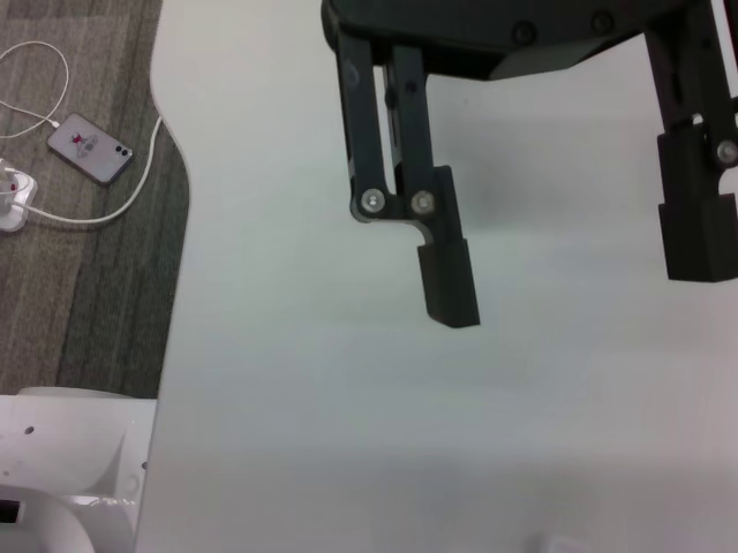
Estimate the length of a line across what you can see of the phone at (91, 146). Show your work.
Actual size ≈ 7.3 cm
Endpoints: (77, 167), (102, 131)
Apparent size = √((102 − 77)² + (167 − 131)²) = 44 px
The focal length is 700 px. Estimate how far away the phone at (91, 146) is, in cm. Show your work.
Depth = focal length × actual size / apparent size = 700 × 7.3 / 44 = 116.1 cm
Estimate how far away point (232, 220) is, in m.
0.25
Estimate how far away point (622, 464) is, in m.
0.21
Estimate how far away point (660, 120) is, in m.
0.24
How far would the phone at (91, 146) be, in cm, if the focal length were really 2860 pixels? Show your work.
Depth = focal length × actual size / apparent size = 2860 × 7.3 / 44 = 474.5 cm
